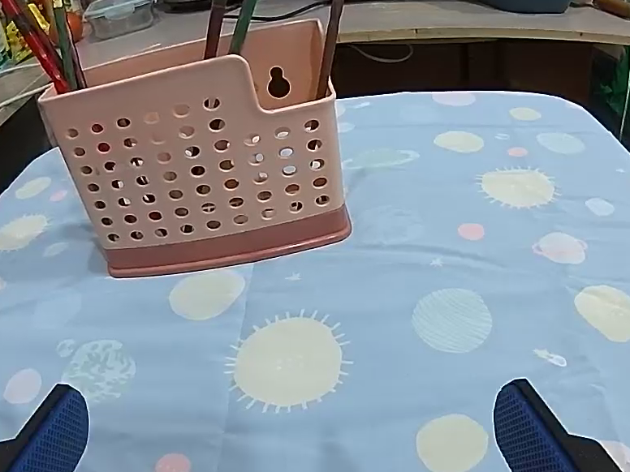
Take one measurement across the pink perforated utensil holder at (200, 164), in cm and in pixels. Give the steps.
Physical size ≈ 16.1 cm
Edge pixels: (175, 45), (219, 265)
Apparent size = sqrt((219 - 175)^2 + (265 - 45)^2) = 224 px
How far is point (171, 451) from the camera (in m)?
0.244
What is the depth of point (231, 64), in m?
0.273
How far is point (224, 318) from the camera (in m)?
0.315
